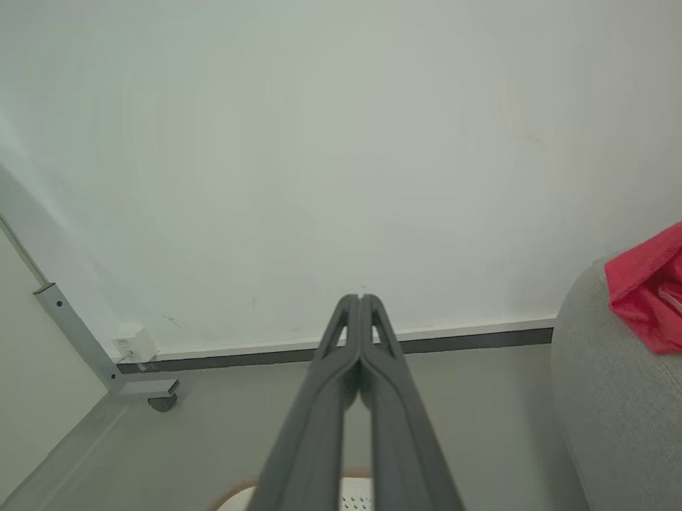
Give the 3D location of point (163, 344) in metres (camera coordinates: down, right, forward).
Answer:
(0.254, -0.503, 0.999)

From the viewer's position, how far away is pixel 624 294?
0.273 m

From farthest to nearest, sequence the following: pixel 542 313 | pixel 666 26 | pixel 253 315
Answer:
pixel 253 315, pixel 542 313, pixel 666 26

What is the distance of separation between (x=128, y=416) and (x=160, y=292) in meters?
0.341

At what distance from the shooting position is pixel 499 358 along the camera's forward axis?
28.19 inches

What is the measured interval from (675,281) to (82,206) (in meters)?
1.052

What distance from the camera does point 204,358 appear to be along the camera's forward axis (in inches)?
38.17

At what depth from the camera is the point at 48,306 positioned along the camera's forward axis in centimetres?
78.0

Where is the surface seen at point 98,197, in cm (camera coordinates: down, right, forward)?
(-12.8, -54.1, 81.6)

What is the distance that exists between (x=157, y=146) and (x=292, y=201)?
0.287m

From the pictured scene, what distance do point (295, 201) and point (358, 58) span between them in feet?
0.894

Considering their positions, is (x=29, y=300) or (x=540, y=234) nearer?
(x=540, y=234)

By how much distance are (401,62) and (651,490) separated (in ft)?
1.953

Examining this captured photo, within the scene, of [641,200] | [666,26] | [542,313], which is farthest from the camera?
[542,313]

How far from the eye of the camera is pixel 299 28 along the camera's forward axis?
57.1 centimetres

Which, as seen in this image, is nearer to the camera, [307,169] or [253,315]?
[307,169]

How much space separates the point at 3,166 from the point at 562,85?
1163 millimetres

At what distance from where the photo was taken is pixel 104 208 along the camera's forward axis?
2.712ft

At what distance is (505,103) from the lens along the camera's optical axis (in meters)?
0.542

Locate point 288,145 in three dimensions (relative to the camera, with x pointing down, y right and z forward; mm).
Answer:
(-199, -94, 658)

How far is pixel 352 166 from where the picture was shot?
647mm

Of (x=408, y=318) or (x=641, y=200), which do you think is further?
(x=408, y=318)

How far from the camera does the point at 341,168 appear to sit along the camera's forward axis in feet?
2.142
